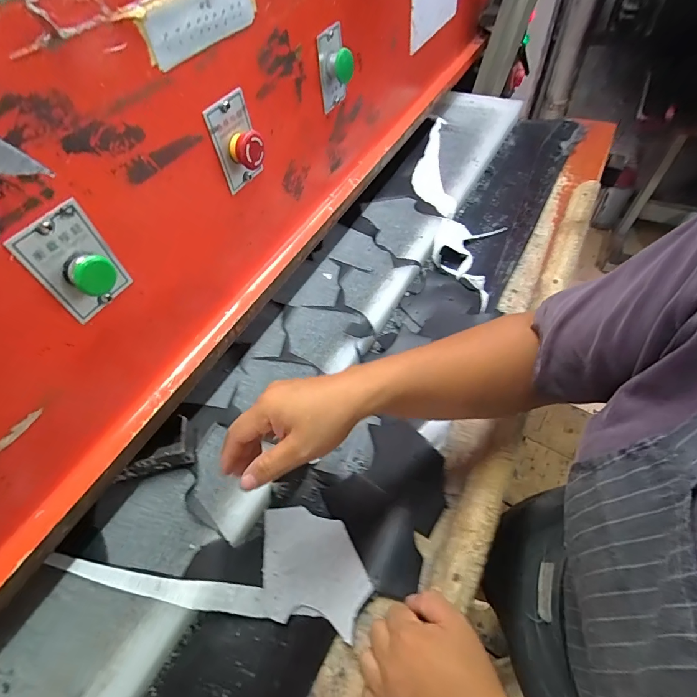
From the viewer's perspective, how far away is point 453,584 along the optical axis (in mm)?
361

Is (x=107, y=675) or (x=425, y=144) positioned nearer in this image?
(x=107, y=675)

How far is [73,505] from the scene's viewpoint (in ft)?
1.26

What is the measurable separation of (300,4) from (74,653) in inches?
27.81

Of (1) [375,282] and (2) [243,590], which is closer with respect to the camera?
(2) [243,590]

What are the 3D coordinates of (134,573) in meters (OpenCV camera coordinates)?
(-0.220, 0.231, 0.403)

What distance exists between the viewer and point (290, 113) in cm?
48.8

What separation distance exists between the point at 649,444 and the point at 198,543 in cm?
41.0

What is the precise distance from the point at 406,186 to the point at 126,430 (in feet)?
2.11

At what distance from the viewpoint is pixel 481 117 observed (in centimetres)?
91.2

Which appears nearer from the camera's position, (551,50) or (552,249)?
(552,249)

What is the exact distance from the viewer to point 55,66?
10.55 inches

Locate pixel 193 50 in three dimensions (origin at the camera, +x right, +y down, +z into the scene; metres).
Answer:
(-0.138, -0.264, 0.348)

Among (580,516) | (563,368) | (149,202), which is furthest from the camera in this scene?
(149,202)

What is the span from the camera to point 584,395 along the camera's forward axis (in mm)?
339

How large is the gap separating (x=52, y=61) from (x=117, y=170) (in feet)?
0.26

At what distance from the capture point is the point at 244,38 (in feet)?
1.29

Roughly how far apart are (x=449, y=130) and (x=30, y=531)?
38.65 inches

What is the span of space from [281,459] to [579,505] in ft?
0.70

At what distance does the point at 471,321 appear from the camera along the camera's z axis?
0.59m

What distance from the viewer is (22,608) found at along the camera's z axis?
1.266ft

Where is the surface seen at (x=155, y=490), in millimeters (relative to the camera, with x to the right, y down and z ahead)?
(-222, 164, 452)

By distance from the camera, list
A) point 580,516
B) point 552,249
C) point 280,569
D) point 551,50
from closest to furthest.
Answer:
1. point 580,516
2. point 280,569
3. point 552,249
4. point 551,50
